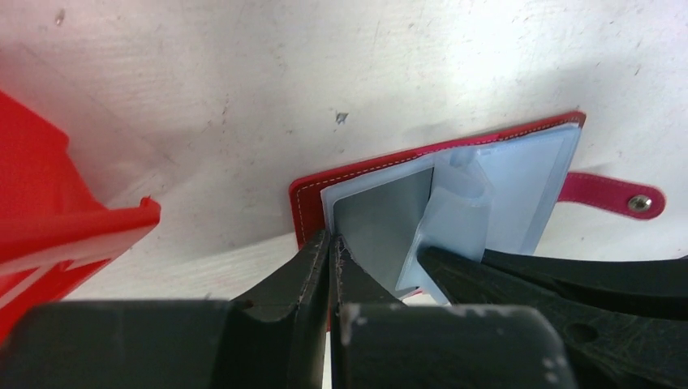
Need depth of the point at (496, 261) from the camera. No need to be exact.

Around 16 cm.

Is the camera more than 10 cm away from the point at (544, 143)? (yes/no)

yes

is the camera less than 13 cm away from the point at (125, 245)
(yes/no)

yes

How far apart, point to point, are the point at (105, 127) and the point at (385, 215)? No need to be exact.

The distance is about 11 cm.

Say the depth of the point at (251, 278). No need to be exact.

16 cm, roughly.

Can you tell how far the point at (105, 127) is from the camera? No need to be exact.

Maybe 11 cm.

